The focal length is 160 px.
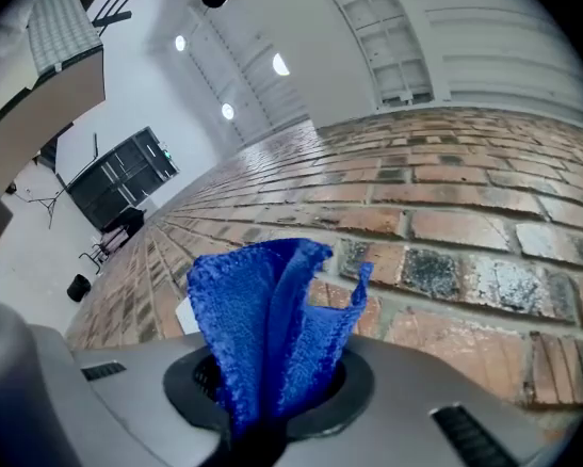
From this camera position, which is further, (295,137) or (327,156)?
(295,137)

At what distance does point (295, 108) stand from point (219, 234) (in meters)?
3.970

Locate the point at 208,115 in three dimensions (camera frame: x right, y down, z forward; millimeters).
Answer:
(-2359, -3490, 3810)

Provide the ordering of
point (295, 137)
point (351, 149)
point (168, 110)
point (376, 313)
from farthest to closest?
point (168, 110) > point (295, 137) > point (351, 149) > point (376, 313)

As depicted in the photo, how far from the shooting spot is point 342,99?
2.481ft

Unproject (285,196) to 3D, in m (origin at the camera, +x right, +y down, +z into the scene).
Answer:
(-0.013, -0.078, 0.337)

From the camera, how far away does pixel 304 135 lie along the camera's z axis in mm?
912

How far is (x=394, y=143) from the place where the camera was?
0.329 meters

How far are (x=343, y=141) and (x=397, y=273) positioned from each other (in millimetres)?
509

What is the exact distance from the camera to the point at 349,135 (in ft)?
1.695

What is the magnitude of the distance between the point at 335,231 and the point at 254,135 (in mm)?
4793

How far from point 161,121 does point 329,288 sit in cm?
566.7

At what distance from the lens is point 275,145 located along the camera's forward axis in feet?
3.718

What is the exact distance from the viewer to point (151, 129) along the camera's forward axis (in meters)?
3.070

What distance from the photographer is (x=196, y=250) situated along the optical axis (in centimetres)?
33.4

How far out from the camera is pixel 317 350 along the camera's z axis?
64 millimetres

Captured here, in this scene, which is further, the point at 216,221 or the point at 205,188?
the point at 205,188

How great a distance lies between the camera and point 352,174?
0.292 m

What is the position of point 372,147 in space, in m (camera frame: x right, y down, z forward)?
(0.202, -0.215, 0.359)

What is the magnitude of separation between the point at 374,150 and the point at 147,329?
58.9 cm

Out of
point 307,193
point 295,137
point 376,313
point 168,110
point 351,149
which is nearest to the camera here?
point 376,313

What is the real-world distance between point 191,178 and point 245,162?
156.33 inches

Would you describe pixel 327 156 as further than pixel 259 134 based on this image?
No
